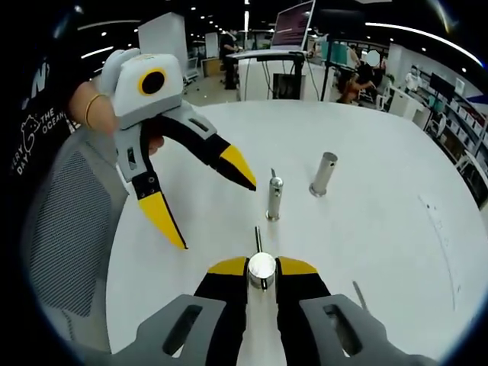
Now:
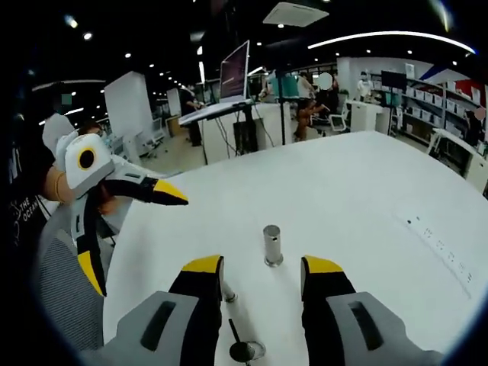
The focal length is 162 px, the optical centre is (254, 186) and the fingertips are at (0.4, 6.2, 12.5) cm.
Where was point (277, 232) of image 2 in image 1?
[334, 160]
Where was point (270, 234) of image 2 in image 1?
[328, 158]
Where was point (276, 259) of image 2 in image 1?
[319, 191]
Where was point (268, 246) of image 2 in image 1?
[319, 173]
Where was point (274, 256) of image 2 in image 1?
[320, 187]
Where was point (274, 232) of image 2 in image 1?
[332, 158]
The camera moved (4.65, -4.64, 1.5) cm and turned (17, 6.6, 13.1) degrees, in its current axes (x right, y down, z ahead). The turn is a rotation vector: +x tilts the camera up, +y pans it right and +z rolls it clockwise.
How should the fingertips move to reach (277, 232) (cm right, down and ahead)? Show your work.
Same point in image 1: (334, 160)
Lens distortion: too large to triangulate
Depth by eye ~ 17.3 cm
Right of the camera ~ 2.6 cm
Down from the camera ~ 5.2 cm
Offset = (right, down, depth) - fingertips = (2.6, 5.2, 17.3) - (0.4, 6.2, 12.5) = (2.2, -1.0, 4.8) cm
Would the fingertips close on that exact spot? no
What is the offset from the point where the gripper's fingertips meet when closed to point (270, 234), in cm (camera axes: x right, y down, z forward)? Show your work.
Same point in image 1: (328, 158)
Lens distortion: too large to triangulate
Depth by eye ~ 17.3 cm
Right of the camera ~ 1.8 cm
Down from the camera ~ 5.3 cm
Offset = (right, down, depth) - fingertips = (1.8, 5.3, 17.3) - (0.4, 6.2, 12.5) = (1.4, -0.9, 4.8) cm
Would the fingertips close on that exact spot? no
